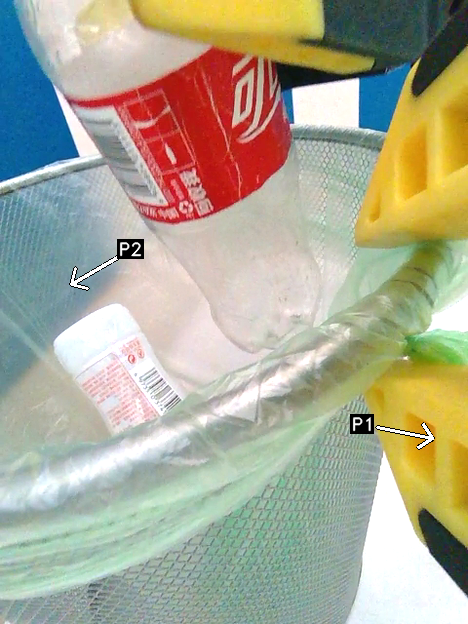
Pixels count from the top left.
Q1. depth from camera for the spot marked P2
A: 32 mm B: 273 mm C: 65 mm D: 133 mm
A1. B

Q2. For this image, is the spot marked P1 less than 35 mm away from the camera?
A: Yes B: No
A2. B

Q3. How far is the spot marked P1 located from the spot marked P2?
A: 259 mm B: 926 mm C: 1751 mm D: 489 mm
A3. A

